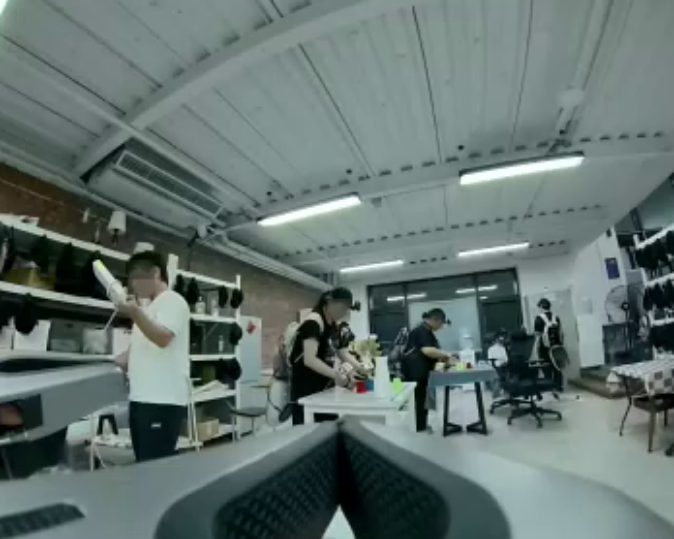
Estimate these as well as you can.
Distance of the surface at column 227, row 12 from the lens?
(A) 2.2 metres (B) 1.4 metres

(B)

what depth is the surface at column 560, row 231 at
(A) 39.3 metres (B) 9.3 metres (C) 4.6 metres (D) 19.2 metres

(C)

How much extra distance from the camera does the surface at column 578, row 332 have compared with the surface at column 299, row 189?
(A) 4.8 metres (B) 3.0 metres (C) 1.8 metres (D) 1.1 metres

(D)

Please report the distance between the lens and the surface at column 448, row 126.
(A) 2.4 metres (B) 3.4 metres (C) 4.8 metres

(A)

